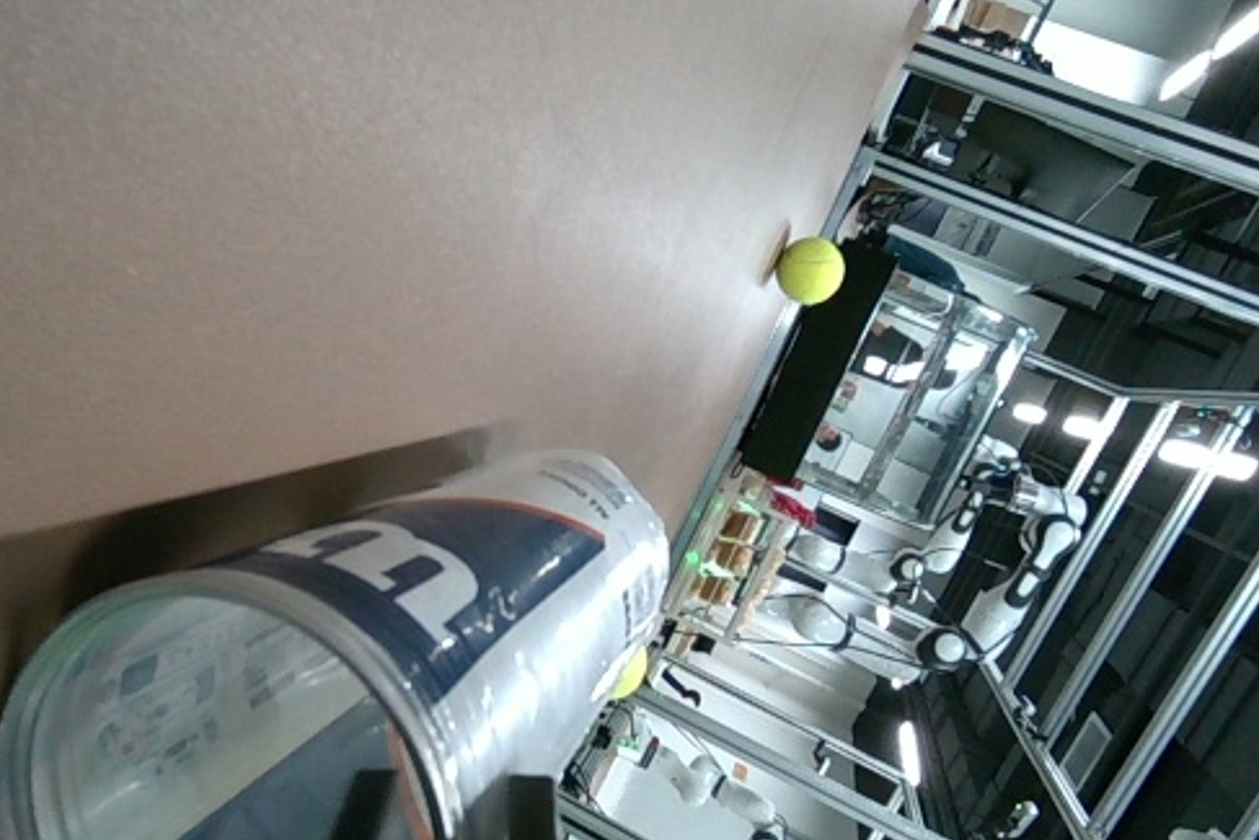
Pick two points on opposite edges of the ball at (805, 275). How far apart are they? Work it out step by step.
Actual span ≈ 6.4 cm
Edges: (787, 294), (835, 246)
Span in the image = √((835 − 787)² + (294 − 246)²) = 68 px
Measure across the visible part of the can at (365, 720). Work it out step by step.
Actual span ≈ 6.2 cm
Edges: (146, 582), (502, 807)
Span in the image = √((502 − 146)² + (807 − 582)²) = 421 px
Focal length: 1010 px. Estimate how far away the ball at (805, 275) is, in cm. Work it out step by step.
Depth = focal length × actual span / span in the image = 1010 × 6.4 / 68 = 95.1 cm
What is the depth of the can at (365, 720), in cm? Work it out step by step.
Depth = focal length × actual span / span in the image = 1010 × 6.2 / 421 = 14.9 cm
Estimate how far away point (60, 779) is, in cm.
15.9
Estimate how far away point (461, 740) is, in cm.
14.5
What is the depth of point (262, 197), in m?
0.150
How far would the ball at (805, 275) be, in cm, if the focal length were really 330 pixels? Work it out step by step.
Depth = focal length × actual span / span in the image = 330 × 6.4 / 68 = 31.1 cm
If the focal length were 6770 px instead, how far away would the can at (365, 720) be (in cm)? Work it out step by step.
Depth = focal length × actual span / span in the image = 6770 × 6.2 / 421 = 99.7 cm
